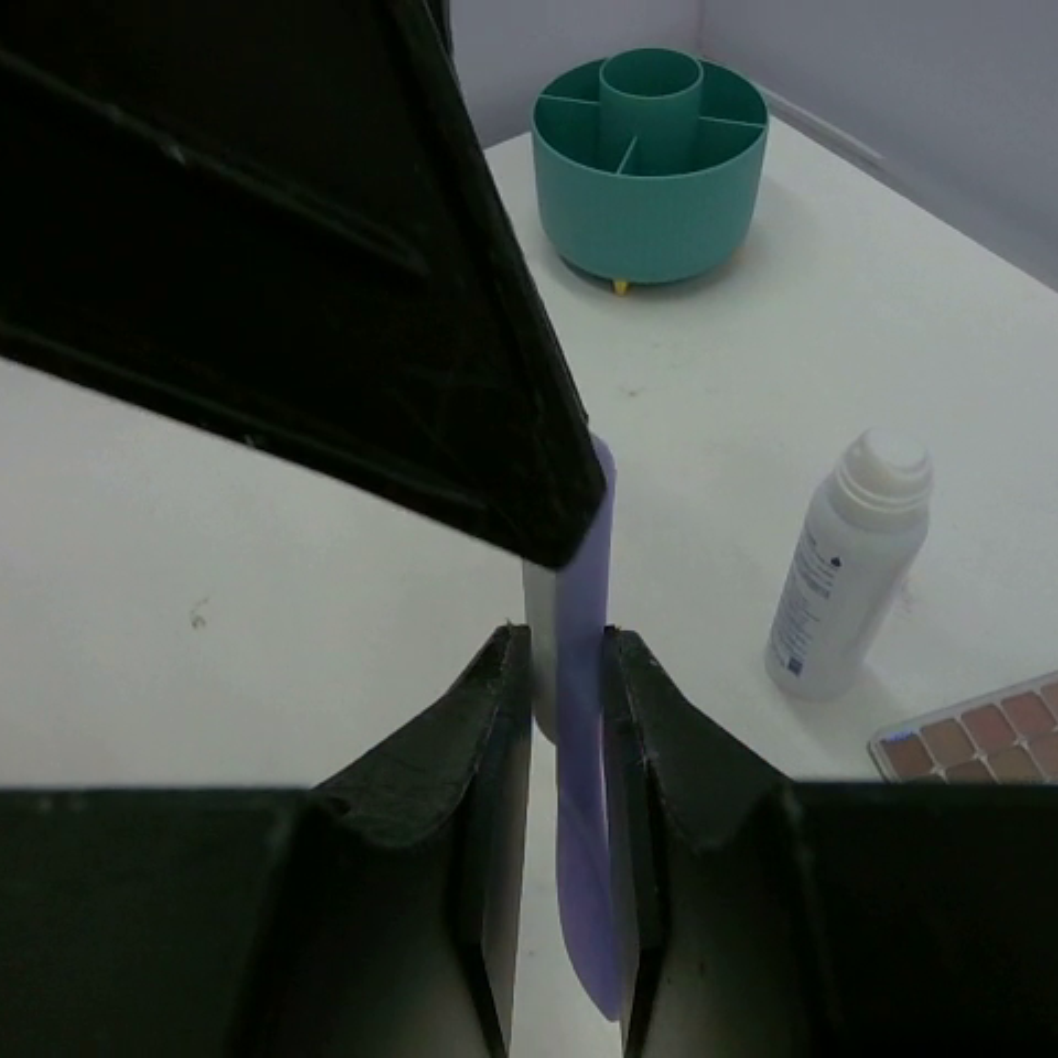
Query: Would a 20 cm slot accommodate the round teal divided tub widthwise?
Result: yep
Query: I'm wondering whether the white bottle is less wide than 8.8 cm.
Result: yep
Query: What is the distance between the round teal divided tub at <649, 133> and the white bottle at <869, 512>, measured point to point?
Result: 32.0 cm
